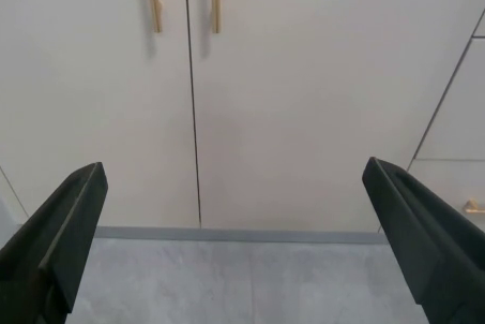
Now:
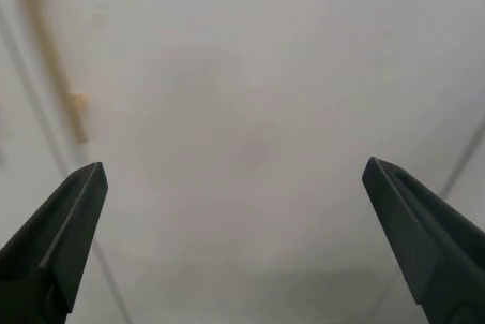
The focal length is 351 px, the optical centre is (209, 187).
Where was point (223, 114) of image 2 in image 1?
[312, 16]
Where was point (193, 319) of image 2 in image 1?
[254, 201]
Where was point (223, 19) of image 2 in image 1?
out of view
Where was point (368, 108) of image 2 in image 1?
[398, 16]
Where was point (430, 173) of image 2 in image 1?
[434, 68]
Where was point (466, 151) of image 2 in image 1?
[456, 52]
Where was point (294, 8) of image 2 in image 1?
out of view
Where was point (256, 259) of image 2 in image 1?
[311, 139]
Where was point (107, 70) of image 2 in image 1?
out of view
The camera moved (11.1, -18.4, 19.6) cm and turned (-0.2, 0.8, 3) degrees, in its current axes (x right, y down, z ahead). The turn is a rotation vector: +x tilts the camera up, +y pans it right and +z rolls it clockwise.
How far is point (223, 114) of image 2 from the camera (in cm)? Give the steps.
Match in image 1: (312, 16)
Lens distortion: small
Corrected for the turn = (312, 16) rotated by (0.2, -0.8, -3) degrees = (298, 10)
Disparity in y = 10 - 114 = -104 px
Pixels from centre = 10 - 187 = -177 px
Depth = (focal length * move down - pixels from centre * move ahead) / disparity = (351 * (-18.4) - (-177) * 19.6) / (-104) = (-6458.4 - (-3469.2)) / (-104) = -2989.2 / (-104) = 28.7 cm
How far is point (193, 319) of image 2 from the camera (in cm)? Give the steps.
Match in image 1: (254, 201)
Lens distortion: small
Corrected for the turn = (254, 201) rotated by (0.2, -0.8, -3) degrees = (250, 198)
Disparity in y = 198 - 319 = -121 px
Pixels from centre = 198 - 187 = 11 px
Depth = (focal length * move down - pixels from centre * move ahead) / disparity = (351 * (-18.4) - 11 * 19.6) / (-121) = (-6458.4 - 215.6) / (-121) = -6674 / (-121) = 55.2 cm
